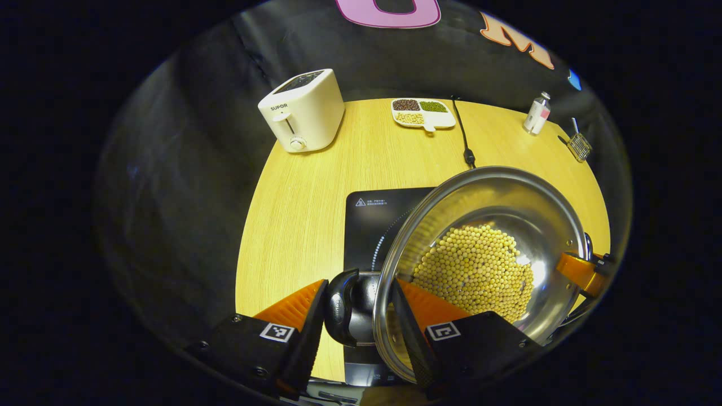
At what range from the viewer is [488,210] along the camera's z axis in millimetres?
172

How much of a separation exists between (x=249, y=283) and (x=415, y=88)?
70.4cm

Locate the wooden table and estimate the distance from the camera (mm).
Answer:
[293,192], 332 mm

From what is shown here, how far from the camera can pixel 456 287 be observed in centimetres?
15.4

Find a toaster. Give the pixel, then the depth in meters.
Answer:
(302, 110), 0.264 meters

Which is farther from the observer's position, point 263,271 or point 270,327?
point 263,271

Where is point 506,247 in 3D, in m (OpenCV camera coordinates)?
(0.175, 0.057, 0.160)

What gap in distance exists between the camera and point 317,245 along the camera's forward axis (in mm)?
273

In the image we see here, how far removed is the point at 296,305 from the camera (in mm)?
97

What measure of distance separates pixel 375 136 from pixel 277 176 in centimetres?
24.0

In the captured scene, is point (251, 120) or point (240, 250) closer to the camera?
point (240, 250)

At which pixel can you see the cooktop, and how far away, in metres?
(369, 225), 0.223 metres

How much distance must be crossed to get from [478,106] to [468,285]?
596 mm

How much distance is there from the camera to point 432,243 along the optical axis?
180 mm

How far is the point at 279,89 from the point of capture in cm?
28.8

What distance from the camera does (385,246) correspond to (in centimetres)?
20.8

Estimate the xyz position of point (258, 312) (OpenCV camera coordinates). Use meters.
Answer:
(-0.178, 0.208, 0.222)

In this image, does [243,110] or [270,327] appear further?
[243,110]

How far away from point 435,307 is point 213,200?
412 millimetres

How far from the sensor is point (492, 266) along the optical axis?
154 mm
